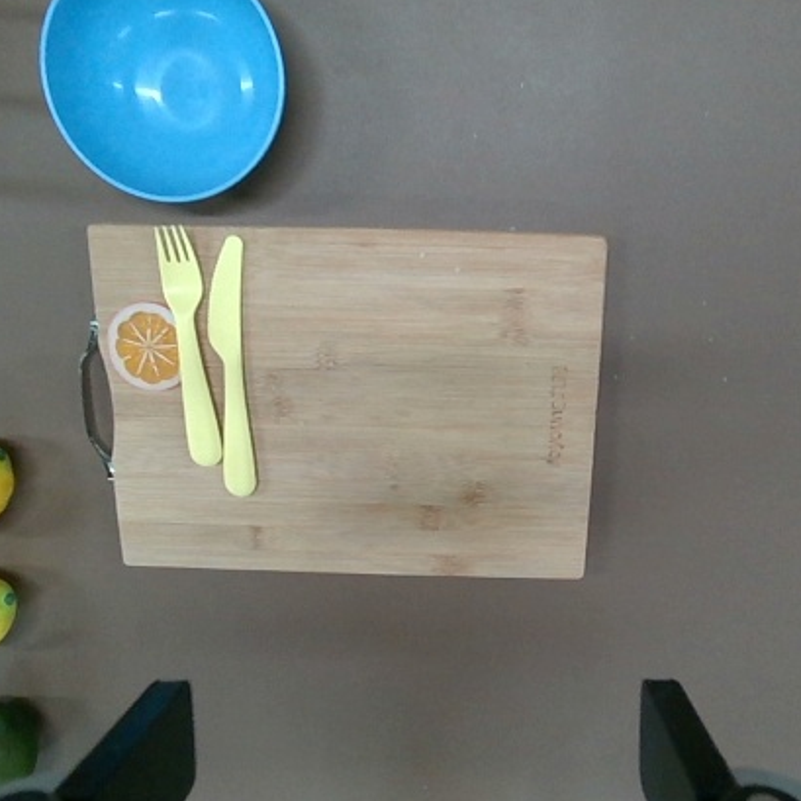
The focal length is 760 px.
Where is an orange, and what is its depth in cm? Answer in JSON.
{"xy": [140, 333], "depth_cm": 49.0}
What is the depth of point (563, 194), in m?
0.481
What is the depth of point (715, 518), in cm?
53.8
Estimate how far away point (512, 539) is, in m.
0.531
